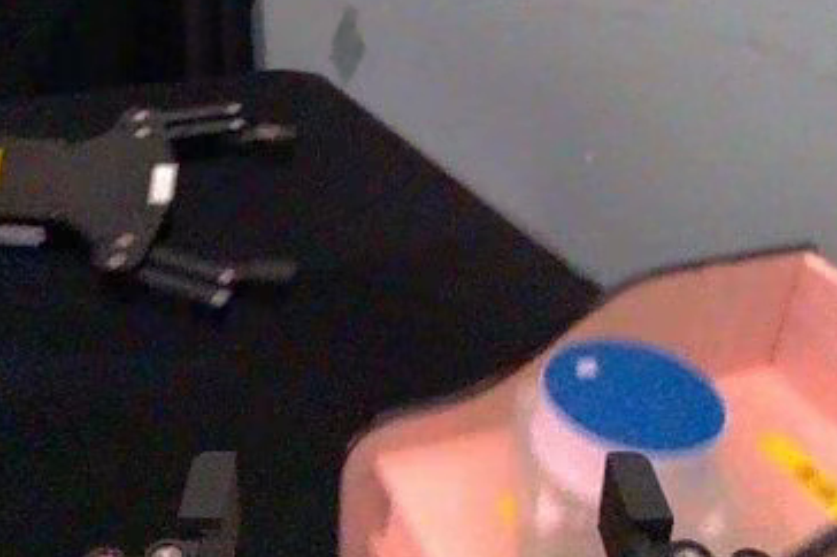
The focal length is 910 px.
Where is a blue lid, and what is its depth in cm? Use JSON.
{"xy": [631, 394], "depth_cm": 24.4}
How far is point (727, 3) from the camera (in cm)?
44.7
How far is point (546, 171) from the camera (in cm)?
61.3
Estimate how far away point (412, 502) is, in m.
0.296
